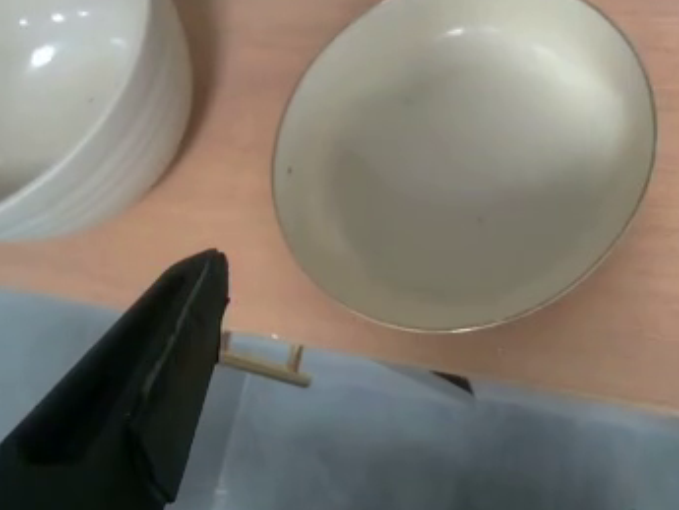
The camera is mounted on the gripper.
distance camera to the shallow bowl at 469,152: 26.2 cm
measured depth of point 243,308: 27.2 cm
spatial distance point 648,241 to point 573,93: 6.8 cm
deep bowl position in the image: 6,81
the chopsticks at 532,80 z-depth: no chopsticks visible
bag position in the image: not in the image
